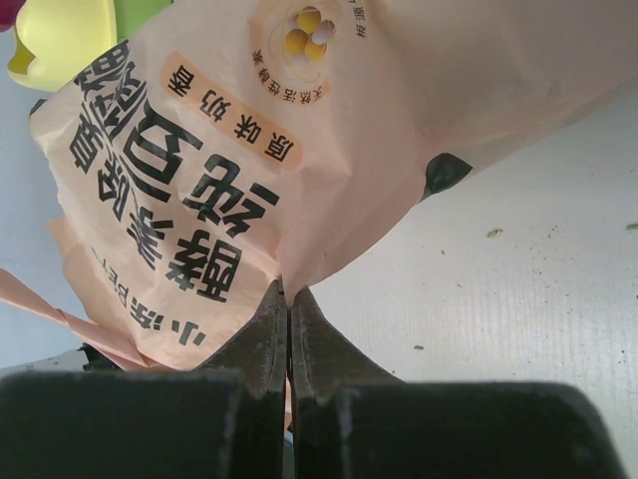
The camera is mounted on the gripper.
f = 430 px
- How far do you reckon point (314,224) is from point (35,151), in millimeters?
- The straight-line distance between point (314,224) and point (35,151) is 829 millimeters.
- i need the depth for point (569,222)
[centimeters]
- Point (569,222) sits 19.6 centimeters from the camera.
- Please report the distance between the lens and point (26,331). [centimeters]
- From the lens, point (26,331) is about 77.7 centimeters away.
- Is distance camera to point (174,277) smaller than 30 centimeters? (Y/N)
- Y.
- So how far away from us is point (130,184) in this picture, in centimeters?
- The estimated depth of point (130,184) from the camera is 14.7 centimeters.
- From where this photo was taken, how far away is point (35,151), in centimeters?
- From where the picture was taken, point (35,151) is about 75.8 centimeters away.
